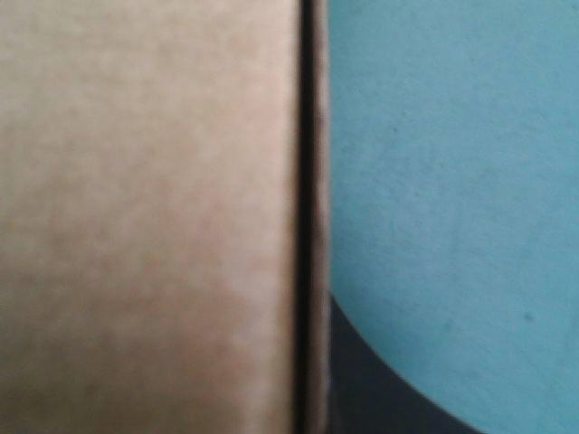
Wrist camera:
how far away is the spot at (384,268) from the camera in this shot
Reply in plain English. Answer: Its depth is about 22.5 cm.
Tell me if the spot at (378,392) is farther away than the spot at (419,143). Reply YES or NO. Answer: NO.
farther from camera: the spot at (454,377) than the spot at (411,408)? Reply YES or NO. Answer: YES.
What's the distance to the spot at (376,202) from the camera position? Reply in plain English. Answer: 23.2 cm or so.
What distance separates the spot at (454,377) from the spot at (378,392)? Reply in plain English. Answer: Approximately 16.5 cm.
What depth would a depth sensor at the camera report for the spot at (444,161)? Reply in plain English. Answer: Somewhere near 23.2 cm.
